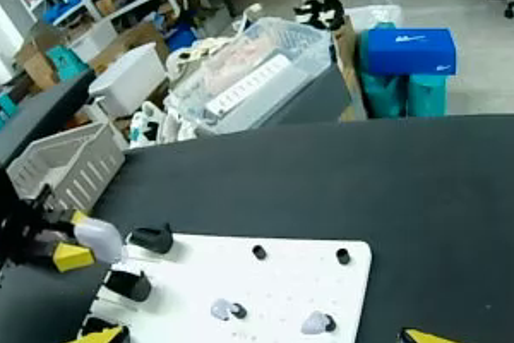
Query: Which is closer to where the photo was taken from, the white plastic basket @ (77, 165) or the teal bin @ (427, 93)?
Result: The white plastic basket is closer to the camera.
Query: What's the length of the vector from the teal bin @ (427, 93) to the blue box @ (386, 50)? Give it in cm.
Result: Estimated: 20.9 cm.
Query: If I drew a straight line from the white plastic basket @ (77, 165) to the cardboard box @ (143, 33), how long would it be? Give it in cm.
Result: About 273.8 cm, straight-line.
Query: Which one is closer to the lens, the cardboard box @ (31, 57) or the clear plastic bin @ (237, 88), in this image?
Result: That would be the clear plastic bin.
